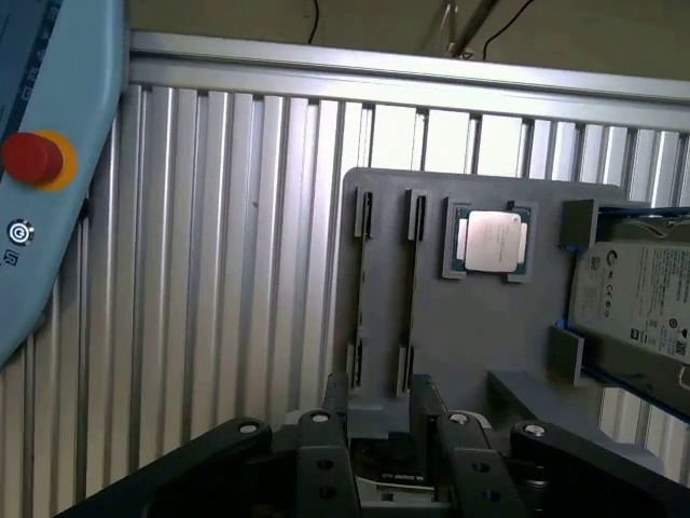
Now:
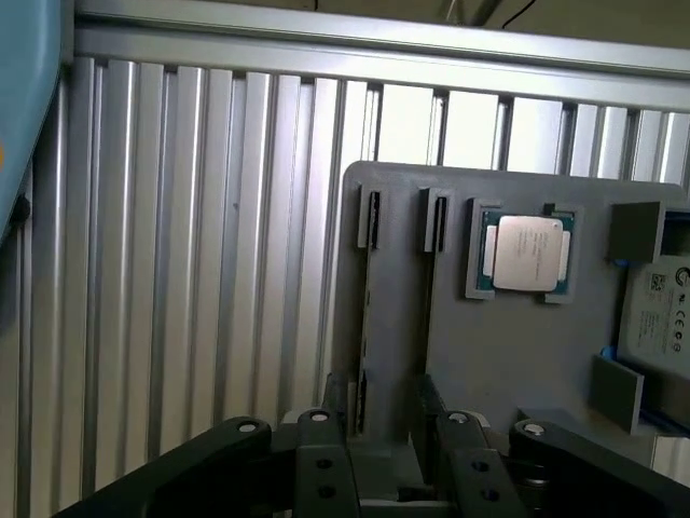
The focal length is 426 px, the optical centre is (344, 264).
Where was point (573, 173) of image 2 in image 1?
[531, 175]
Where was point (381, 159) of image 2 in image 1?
[373, 165]
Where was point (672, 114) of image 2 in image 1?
[612, 128]
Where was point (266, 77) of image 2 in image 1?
[280, 99]
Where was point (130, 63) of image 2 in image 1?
[170, 89]
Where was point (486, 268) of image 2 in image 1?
[459, 253]
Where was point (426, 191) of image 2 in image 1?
[409, 191]
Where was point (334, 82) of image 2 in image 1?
[335, 103]
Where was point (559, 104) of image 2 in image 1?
[519, 119]
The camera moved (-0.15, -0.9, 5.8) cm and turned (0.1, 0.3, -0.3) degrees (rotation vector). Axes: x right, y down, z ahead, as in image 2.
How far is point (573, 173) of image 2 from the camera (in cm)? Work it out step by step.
Match in image 1: (531, 175)
Lens distortion: small
With the camera's turn undone = (531, 175) rotated by (-0.1, -0.3, 0.3) degrees = (529, 177)
Disparity in x = 529 - 573 = -44 px
Pixels from centre = 529 - 344 = 185 px
Depth = (focal length * move right - pixels from centre * move ahead) / disparity = (426 * (-0.15) - 185 * 5.8) / (-44) = (-63.9 - 1073) / (-44) = -1136.9 / (-44) = 25.8 cm
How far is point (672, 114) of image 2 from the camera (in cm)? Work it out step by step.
Match in image 1: (612, 128)
Lens distortion: small
With the camera's turn undone = (612, 128) rotated by (-0.1, -0.3, 0.3) degrees = (609, 131)
Disparity in x = 609 - 672 = -63 px
Pixels from centre = 609 - 344 = 265 px
Depth = (focal length * move right - pixels from centre * move ahead) / disparity = (426 * (-0.15) - 265 * 5.8) / (-63) = (-63.9 - 1537) / (-63) = -1600.9 / (-63) = 25.4 cm
